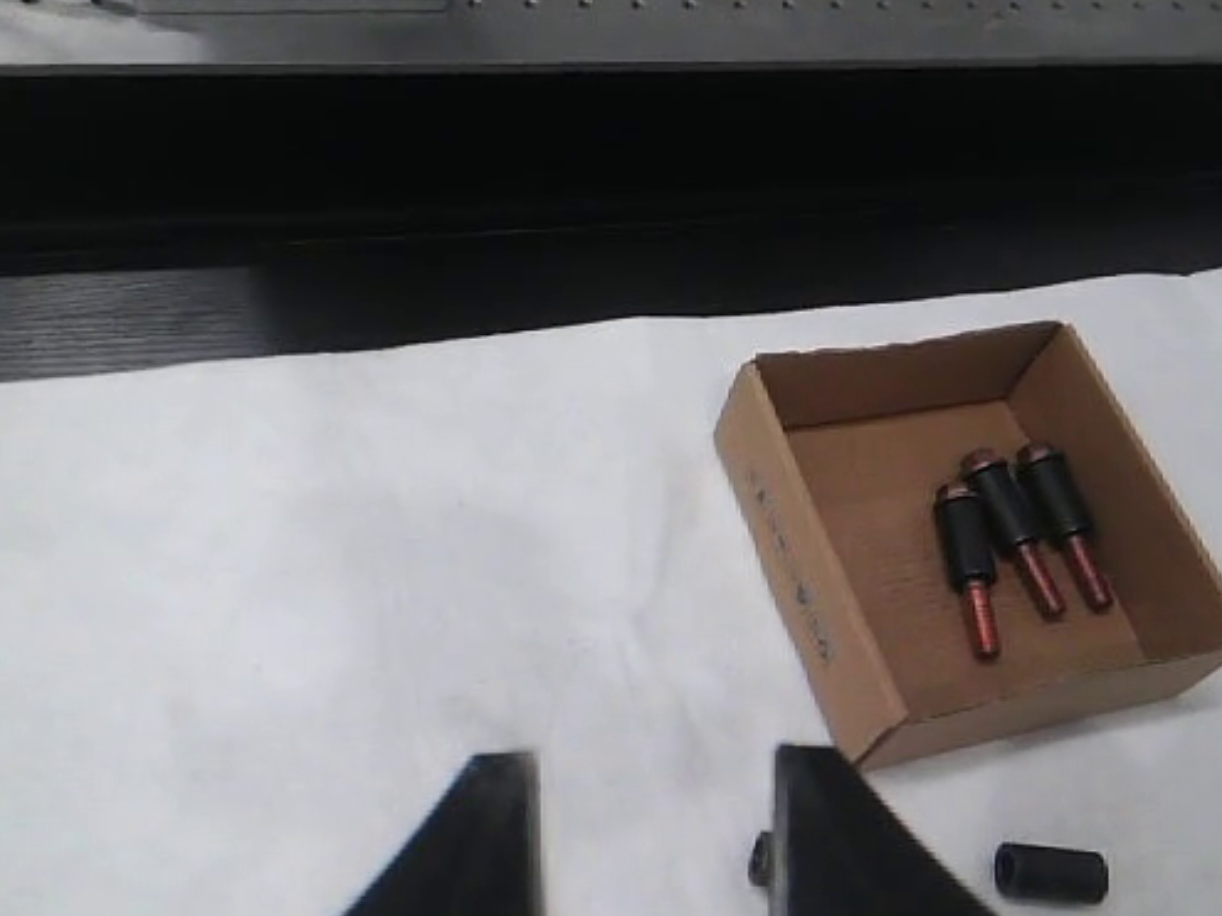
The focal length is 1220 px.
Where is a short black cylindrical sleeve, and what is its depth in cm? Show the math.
Position in the image: (1047, 872)
Edges: (992, 868), (1107, 882)
Size in pixels = sqrt((1107 - 992)**2 + (882 - 868)**2) = 116 px
Real size ~ 3.8 cm
Depth = focal length * real size / size in pixels = 1220 * 3.8 / 116 = 40.0 cm
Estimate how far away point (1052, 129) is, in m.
0.630
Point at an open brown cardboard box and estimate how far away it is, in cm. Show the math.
Position in the image: (788, 544)
Edges: (909, 344), (1056, 724)
Size in pixels = sqrt((1056 - 909)**2 + (724 - 344)**2) = 407 px
Real size ~ 15.8 cm
Depth = focal length * real size / size in pixels = 1220 * 15.8 / 407 = 47.4 cm
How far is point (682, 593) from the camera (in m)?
0.461
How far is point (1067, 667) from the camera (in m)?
0.479
